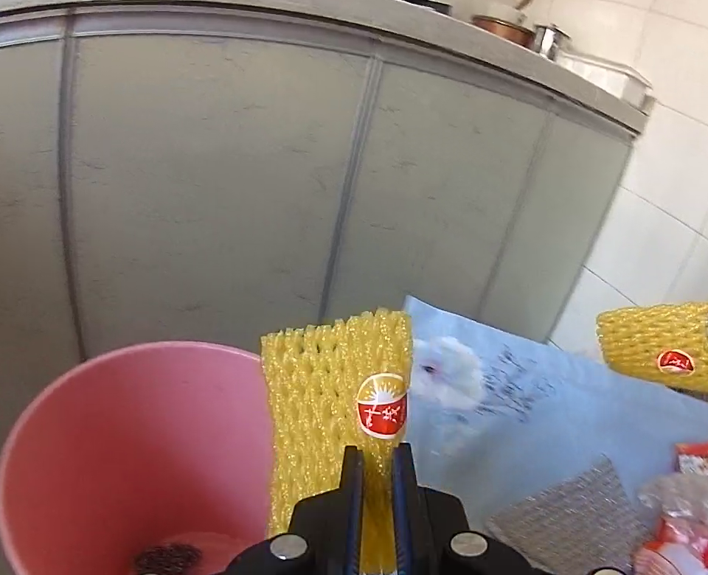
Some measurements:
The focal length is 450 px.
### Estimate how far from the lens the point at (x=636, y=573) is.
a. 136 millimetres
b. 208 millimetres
b.

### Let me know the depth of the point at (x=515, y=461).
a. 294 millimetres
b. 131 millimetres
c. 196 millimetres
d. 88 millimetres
a.

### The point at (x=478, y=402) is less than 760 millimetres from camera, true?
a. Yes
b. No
a.

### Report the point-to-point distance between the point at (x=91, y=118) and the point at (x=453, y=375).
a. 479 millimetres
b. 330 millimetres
a.

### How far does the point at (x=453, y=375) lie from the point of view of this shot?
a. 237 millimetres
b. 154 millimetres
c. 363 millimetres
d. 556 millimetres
c.

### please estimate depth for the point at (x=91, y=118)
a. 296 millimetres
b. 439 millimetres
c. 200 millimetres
b.

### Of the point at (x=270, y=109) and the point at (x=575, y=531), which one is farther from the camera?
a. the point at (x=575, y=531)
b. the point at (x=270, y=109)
b.

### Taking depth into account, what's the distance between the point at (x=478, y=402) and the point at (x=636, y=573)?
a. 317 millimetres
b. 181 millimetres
b.

